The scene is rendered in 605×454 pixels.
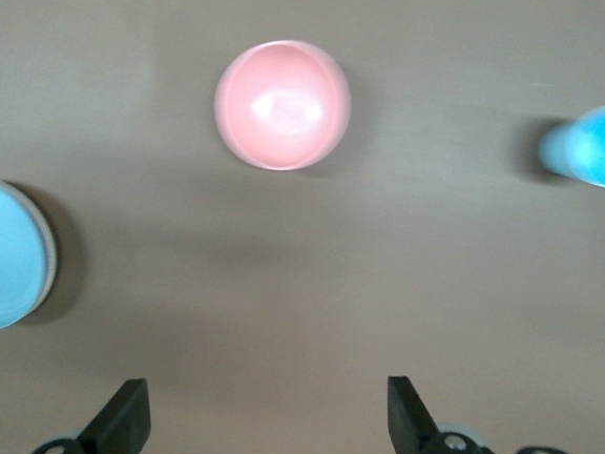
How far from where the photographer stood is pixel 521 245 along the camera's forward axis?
49.2cm

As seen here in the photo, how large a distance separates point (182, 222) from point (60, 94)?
229mm

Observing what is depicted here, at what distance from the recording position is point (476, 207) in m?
0.491

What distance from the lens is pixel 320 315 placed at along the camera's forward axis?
529 millimetres

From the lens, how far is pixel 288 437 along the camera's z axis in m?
0.559

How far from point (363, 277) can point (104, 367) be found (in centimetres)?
39.2

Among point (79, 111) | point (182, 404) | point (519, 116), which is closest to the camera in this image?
point (519, 116)

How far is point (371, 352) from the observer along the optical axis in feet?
1.732

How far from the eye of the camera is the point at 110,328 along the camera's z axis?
1.849 feet

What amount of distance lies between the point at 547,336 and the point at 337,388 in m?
0.273

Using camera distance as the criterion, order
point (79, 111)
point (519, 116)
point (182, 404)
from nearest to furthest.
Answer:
point (519, 116)
point (79, 111)
point (182, 404)

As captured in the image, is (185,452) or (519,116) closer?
(519,116)

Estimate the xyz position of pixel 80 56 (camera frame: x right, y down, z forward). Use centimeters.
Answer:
(-28.3, -21.7, 51.3)

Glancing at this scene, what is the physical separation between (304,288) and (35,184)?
39.1 centimetres

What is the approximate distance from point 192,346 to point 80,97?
0.361 metres

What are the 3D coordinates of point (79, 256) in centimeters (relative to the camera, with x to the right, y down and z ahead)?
(-30.8, 4.1, 55.3)

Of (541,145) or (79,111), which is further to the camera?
(79,111)

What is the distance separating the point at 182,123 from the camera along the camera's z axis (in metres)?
0.512

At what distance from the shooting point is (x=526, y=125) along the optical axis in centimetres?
47.3

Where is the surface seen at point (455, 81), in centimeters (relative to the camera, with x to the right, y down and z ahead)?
(17.7, -16.8, 47.4)

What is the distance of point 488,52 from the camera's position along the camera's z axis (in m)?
0.466

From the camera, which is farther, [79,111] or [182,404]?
[182,404]

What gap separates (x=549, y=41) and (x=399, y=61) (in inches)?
6.51
